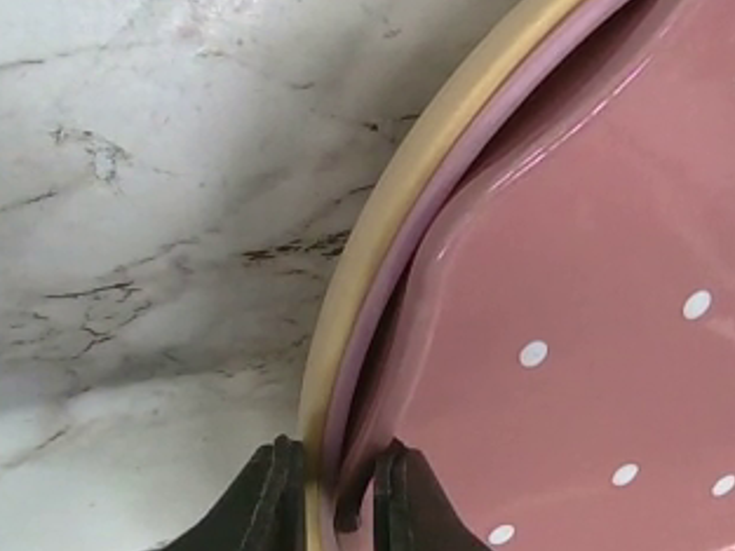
> Along the viewing direction, how far away is pixel x=529, y=69? I need it in centimeters.
12.7
> Looking at this photo, is pixel x=104, y=451 farther from the camera than pixel x=663, y=509? Reply YES or NO.
NO
> What distance is pixel x=336, y=289 from the camera at? I need it in centimeters.
14.1
> what is distance of pixel x=442, y=406 to the camera
I need it in centimeters.
15.9
> Depth of pixel x=383, y=85 from the viewer? I need it in centimeters.
15.5
> I'd like the distance from the camera to pixel x=581, y=205. I need it in centimeters.
14.8
